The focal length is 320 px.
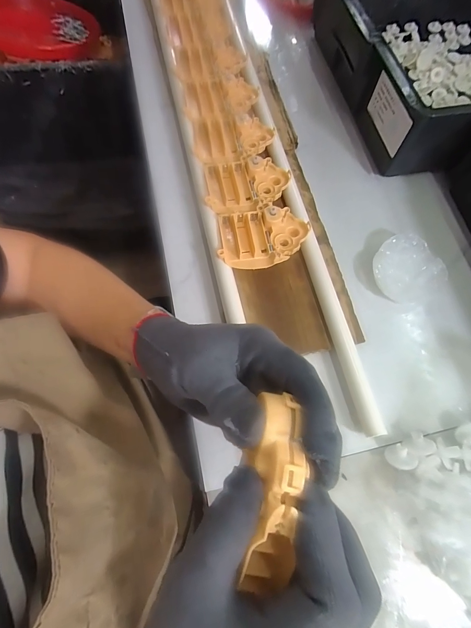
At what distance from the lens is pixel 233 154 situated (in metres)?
0.399

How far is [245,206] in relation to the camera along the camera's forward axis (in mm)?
375

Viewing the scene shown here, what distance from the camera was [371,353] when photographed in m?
0.352

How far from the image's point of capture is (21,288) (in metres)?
0.273

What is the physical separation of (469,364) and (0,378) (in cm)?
43.0

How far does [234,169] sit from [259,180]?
33 mm

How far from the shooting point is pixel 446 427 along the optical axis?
0.326m

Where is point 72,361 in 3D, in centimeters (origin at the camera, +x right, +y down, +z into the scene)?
(-12.0, 3.5, 23.4)

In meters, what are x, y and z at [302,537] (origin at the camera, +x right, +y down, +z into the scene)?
(0.028, 0.093, 0.133)

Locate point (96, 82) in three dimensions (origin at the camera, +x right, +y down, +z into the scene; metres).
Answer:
(-0.273, -0.454, 0.624)

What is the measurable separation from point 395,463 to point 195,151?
1.345 ft

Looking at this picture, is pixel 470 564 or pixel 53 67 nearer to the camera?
pixel 470 564

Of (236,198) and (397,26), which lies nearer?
(236,198)

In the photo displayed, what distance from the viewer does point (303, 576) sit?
12.7 cm

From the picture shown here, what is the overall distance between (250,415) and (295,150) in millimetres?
405

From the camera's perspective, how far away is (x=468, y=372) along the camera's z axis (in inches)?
13.75

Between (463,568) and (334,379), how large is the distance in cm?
18.2

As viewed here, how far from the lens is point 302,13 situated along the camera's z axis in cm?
54.5

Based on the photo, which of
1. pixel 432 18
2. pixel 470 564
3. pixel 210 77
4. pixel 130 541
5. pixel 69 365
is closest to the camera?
pixel 130 541

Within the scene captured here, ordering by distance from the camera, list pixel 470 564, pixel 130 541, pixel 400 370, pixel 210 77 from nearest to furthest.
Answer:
pixel 130 541 < pixel 470 564 < pixel 400 370 < pixel 210 77

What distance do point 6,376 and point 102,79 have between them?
663 mm

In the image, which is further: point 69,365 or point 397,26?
point 397,26

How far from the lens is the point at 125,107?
0.696m
